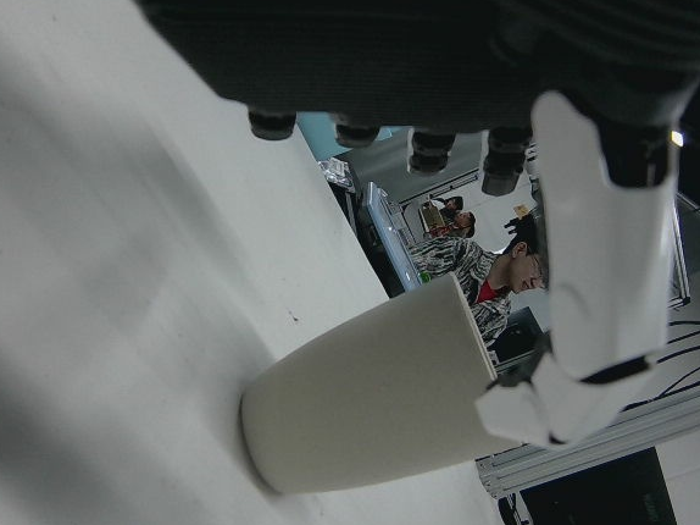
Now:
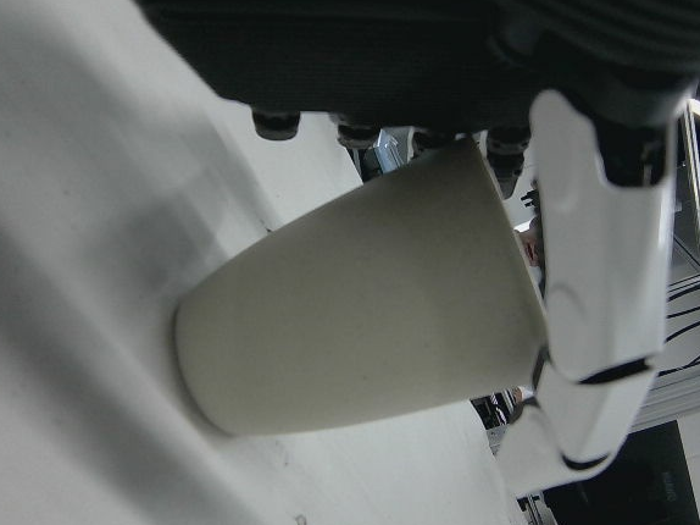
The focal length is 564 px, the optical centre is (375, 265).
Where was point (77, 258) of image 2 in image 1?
[179, 371]
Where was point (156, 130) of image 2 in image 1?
[213, 247]
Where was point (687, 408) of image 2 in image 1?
[661, 436]
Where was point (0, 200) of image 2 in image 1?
[135, 339]
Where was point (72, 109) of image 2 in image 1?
[164, 251]
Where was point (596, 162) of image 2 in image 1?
on the gripper
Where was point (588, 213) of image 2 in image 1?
on the gripper
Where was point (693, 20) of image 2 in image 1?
on the gripper
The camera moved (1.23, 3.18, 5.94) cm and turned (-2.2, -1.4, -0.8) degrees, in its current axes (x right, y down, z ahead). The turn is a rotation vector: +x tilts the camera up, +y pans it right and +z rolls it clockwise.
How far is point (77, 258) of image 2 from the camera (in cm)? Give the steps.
In image 1: (179, 371)
Lens distortion: small
Corrected for the turn = (179, 371) rotated by (2.2, 1.4, 0.8) degrees = (194, 345)
Shift in x = 194 - 77 = 117 px
Pixels from centre = 194 - 375 = -181 px
Depth = (focal length · move right - pixels from centre · move ahead) / shift = (564 · 1.23 - (-181) · 5.94) / 117 = (693.72 - (-1075.14)) / 117 = 1768.86 / 117 = 15.1 cm
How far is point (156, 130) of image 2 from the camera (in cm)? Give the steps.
In image 1: (213, 247)
Lens distortion: small
Corrected for the turn = (213, 247) rotated by (2.2, 1.4, 0.8) degrees = (228, 223)
Shift in y = 223 - 130 = 93 px
Pixels from centre = 223 - 265 = -42 px
Depth = (focal length · move down - pixels from centre · move ahead) / shift = (564 · 3.18 - (-42) · 5.94) / 93 = (1793.52 - (-249.48)) / 93 = 2043 / 93 = 22.0 cm
